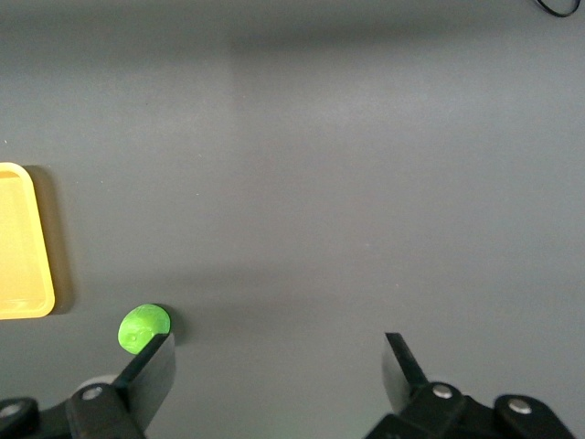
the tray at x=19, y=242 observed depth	24 in
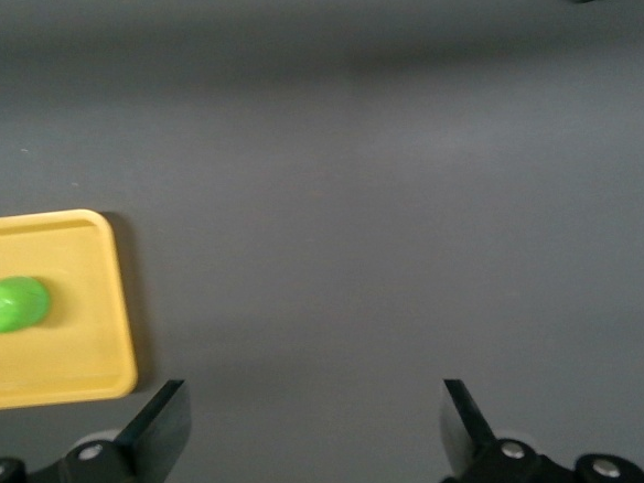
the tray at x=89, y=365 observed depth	25 in
